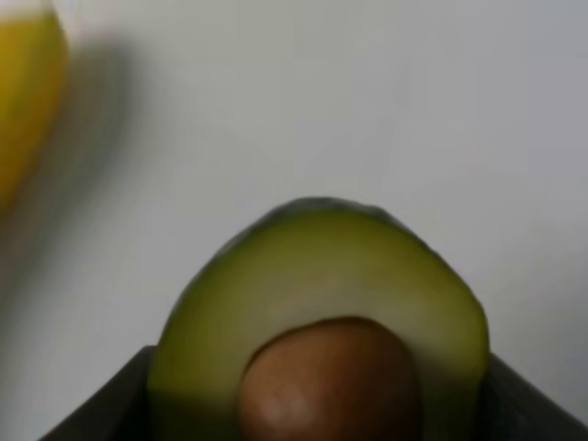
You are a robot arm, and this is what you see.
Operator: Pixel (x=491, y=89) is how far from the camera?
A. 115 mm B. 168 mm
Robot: B
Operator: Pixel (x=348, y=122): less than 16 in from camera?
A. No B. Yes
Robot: B
